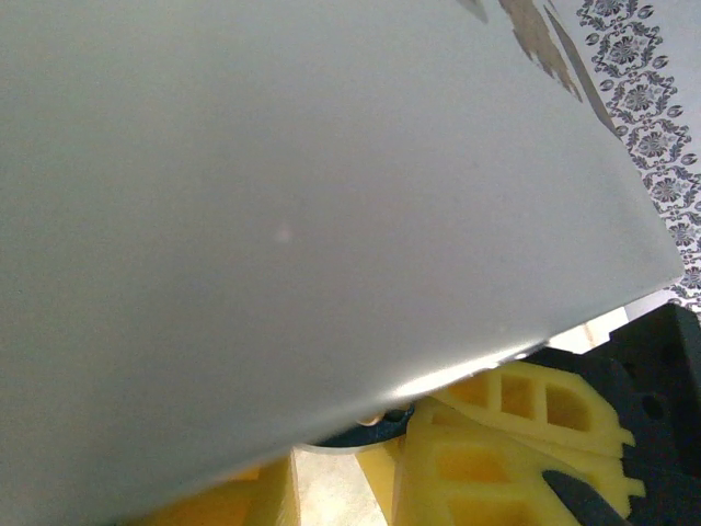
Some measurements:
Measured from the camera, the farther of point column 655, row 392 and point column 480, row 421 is point column 655, row 392.
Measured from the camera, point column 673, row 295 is 56.5 cm away.
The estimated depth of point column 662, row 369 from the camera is 12.0 cm.
